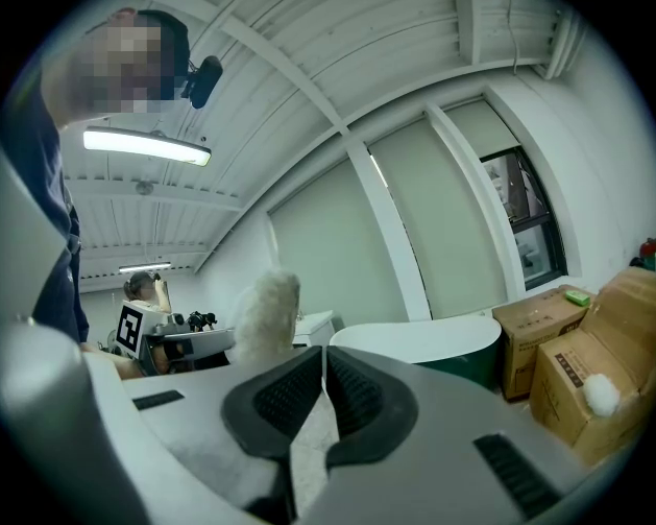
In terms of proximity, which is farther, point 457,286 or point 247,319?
point 457,286

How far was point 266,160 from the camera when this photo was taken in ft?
5.646

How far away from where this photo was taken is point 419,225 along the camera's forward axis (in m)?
1.357

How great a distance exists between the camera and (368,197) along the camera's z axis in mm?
1471

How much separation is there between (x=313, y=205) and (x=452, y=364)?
2.021 m

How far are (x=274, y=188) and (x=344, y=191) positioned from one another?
1.028 m

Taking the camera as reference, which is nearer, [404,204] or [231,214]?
[404,204]

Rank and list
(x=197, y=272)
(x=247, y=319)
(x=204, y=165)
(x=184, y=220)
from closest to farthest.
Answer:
(x=247, y=319)
(x=204, y=165)
(x=184, y=220)
(x=197, y=272)

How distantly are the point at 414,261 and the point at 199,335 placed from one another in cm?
146.0

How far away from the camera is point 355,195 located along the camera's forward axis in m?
1.657

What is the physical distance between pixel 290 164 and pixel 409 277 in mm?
1810

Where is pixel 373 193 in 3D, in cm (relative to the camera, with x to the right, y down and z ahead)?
(44.7, -67.4, 144.3)

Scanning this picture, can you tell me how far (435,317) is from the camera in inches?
51.31

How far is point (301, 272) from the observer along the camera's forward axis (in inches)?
81.33

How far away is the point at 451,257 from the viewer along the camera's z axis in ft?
4.018

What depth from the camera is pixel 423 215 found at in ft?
4.361

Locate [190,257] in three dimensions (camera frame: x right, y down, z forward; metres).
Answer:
(-3.399, -0.140, 3.189)

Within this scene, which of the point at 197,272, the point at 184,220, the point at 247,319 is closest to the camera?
the point at 247,319

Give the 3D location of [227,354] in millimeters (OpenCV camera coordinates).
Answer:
(-123, 112, 159)

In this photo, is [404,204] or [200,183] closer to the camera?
[404,204]

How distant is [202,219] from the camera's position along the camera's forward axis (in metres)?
2.302

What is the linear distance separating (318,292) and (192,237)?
2859 mm

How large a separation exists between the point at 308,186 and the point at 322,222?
57.2 cm
